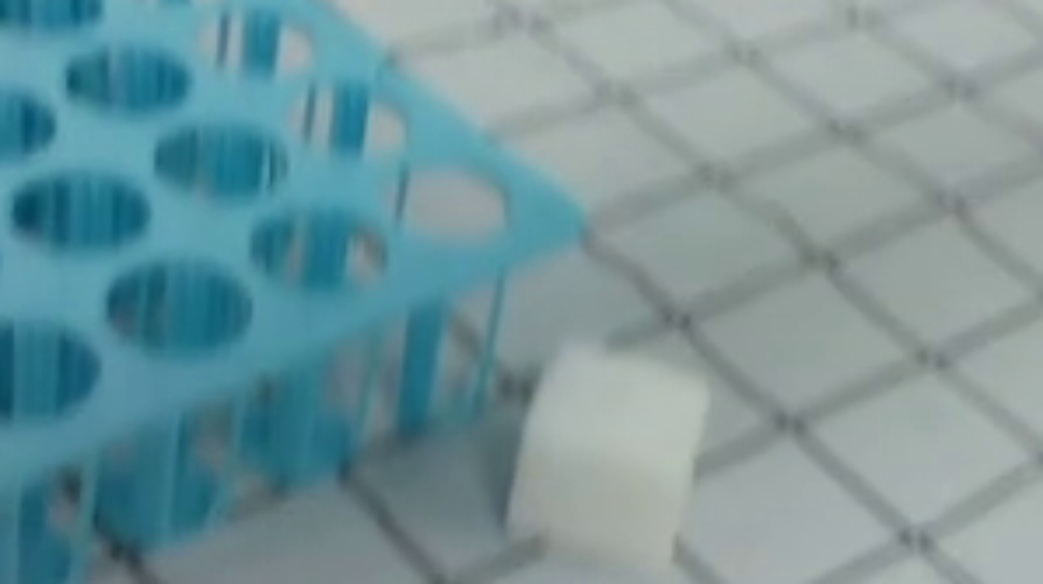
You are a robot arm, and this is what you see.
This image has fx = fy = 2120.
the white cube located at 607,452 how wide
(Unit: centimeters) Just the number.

3.6

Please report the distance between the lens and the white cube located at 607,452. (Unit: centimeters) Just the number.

42.5

